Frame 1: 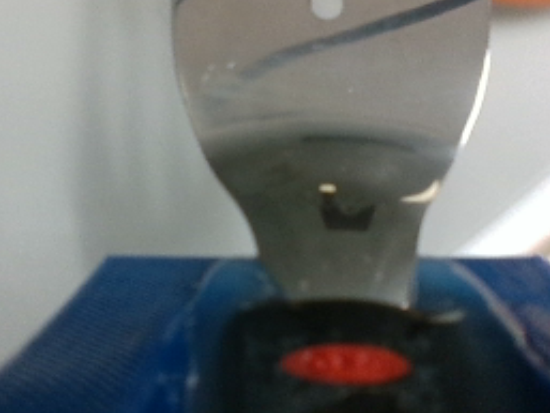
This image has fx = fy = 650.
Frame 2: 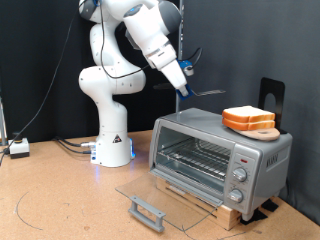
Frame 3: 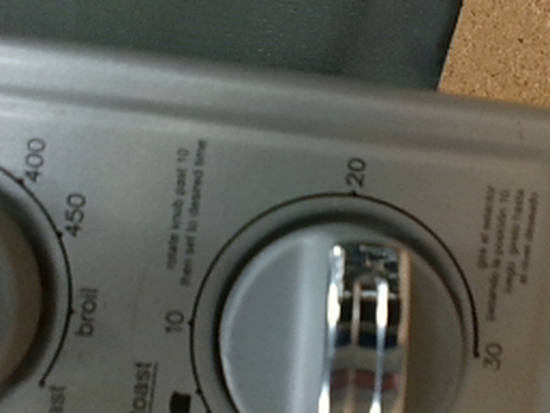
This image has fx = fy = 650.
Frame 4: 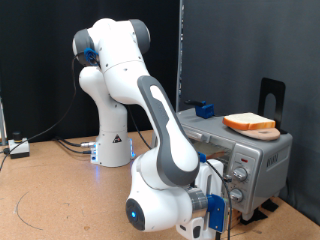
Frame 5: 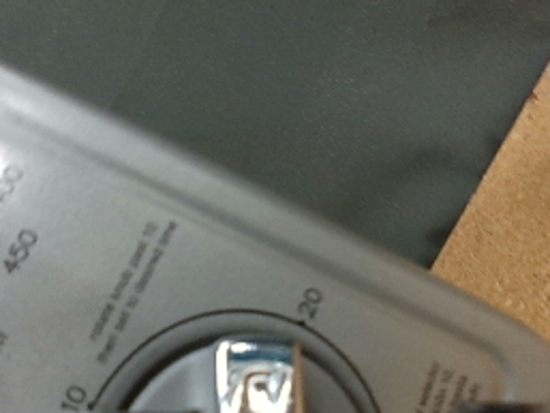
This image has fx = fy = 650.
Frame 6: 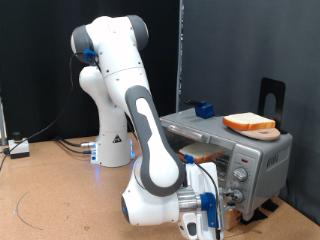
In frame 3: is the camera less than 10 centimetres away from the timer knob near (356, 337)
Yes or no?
Yes

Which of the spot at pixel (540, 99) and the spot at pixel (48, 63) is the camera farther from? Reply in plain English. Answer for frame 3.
Checking the spot at pixel (540, 99) against the spot at pixel (48, 63), the farther from the camera turns out to be the spot at pixel (540, 99).

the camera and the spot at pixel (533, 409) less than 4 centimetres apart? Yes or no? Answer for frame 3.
No

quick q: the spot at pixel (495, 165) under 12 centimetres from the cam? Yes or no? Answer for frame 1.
No

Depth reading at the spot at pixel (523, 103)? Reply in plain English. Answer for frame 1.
The spot at pixel (523, 103) has a depth from the camera of 18.7 centimetres.

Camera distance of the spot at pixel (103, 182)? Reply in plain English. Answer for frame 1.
In camera coordinates, the spot at pixel (103, 182) has a depth of 17.4 centimetres.

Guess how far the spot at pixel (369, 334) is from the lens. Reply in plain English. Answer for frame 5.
The distance between the lens and the spot at pixel (369, 334) is 9.7 centimetres.

